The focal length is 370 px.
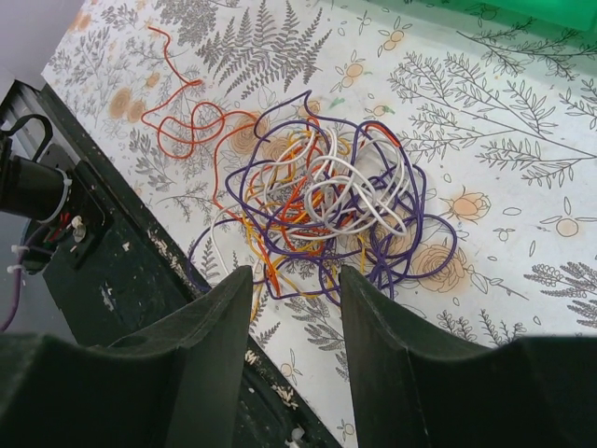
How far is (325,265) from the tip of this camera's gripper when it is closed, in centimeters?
9.5

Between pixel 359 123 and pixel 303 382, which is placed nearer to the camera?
pixel 303 382

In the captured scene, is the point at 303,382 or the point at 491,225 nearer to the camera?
the point at 491,225

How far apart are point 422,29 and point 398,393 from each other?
25.9 centimetres

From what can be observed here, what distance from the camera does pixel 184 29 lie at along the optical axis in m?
0.40

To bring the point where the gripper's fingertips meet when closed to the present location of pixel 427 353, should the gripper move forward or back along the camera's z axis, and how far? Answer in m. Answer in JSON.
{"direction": "back", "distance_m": 0.085}

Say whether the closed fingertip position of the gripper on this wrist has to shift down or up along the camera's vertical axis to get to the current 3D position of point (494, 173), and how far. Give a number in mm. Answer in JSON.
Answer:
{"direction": "up", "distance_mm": 50}

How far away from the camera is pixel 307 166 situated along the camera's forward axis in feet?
0.86

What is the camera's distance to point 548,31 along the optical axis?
208 mm

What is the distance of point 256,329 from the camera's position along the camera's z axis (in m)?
0.26

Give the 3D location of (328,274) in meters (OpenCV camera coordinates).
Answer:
(0.019, 0.030, 0.236)

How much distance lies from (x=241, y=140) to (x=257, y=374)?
18.6cm

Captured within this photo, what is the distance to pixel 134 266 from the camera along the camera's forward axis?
346 millimetres

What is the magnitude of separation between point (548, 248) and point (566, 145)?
0.06 meters

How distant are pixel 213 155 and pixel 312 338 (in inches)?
7.16

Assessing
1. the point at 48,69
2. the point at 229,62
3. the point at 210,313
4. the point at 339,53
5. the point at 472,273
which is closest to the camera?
the point at 210,313

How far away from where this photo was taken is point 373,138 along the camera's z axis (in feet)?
0.80

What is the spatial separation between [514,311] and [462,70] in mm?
148

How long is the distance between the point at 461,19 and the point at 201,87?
0.765 ft

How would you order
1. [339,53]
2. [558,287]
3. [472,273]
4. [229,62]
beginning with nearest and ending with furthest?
[558,287] < [472,273] < [339,53] < [229,62]

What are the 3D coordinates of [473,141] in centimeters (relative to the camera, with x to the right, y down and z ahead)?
(10.3, -5.1, 21.4)

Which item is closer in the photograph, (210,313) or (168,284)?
(210,313)

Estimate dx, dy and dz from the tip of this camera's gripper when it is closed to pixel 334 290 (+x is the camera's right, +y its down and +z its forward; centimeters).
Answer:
(2.4, 2.1, 8.5)

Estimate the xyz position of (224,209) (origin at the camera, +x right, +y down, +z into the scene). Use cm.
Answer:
(-6.1, -1.5, 29.9)

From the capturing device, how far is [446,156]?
0.721 ft

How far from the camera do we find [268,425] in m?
0.24

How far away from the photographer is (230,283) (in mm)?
120
